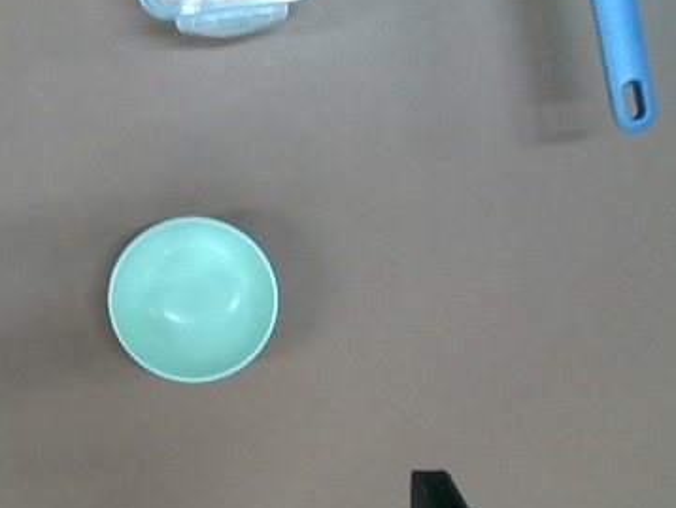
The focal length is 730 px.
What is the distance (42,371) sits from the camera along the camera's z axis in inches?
23.99

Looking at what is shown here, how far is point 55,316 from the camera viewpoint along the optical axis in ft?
1.977

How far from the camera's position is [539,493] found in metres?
0.697

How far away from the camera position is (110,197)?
592 mm

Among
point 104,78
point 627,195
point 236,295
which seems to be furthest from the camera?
point 627,195

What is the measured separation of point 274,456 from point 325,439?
0.048 meters

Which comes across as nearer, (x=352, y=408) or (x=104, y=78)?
(x=104, y=78)

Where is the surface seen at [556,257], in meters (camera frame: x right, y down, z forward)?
(0.185, 0.002, 0.655)

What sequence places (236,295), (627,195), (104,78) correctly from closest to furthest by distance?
(104,78) < (236,295) < (627,195)

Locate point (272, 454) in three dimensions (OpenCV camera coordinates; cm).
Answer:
(-5.9, 17.7, 65.4)

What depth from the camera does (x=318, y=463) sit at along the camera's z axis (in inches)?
26.04

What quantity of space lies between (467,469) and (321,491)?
0.132 m

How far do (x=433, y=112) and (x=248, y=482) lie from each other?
1.183ft

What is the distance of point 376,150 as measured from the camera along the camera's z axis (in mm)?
616

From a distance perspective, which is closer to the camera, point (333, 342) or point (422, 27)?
point (422, 27)

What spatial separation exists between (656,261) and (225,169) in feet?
1.247

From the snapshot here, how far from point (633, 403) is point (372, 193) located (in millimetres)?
304

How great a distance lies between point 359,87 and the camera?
23.74 inches

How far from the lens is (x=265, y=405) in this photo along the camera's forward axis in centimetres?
64.5

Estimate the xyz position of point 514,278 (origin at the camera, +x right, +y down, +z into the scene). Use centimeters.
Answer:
(14.9, 2.0, 65.3)

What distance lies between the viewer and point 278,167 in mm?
608

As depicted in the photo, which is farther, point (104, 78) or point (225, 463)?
point (225, 463)

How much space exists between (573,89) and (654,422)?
30.8 centimetres
